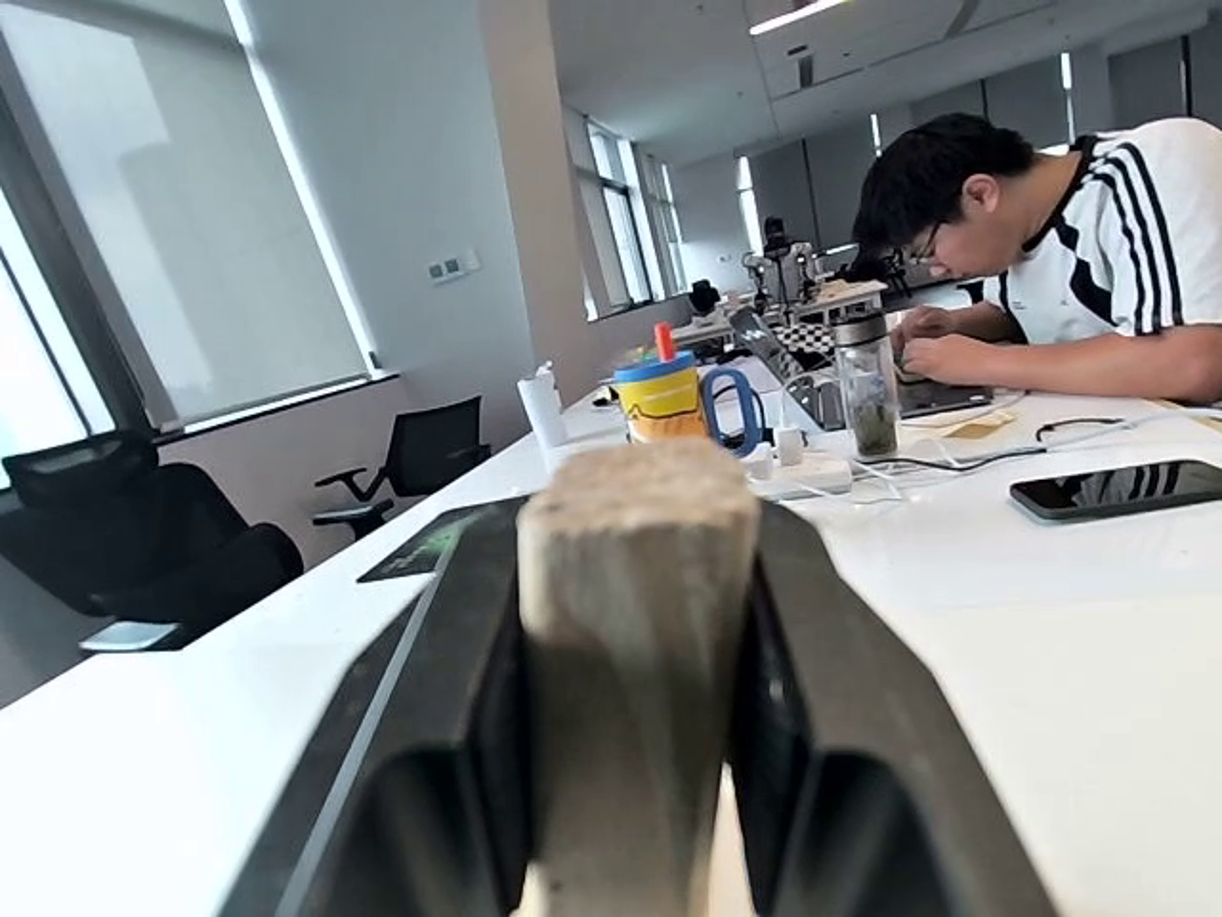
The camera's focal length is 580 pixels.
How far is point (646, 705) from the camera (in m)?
0.065
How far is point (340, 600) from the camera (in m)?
0.654
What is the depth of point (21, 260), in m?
1.488
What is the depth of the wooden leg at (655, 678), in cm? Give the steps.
Actual span ≈ 2.2 cm
Endpoints: (531, 678), (734, 678)
Apparent span = 734 - 531 = 203 px
Distance from the camera = focal length × actual span / apparent span = 580 × 2.2 / 203 = 6.3 cm
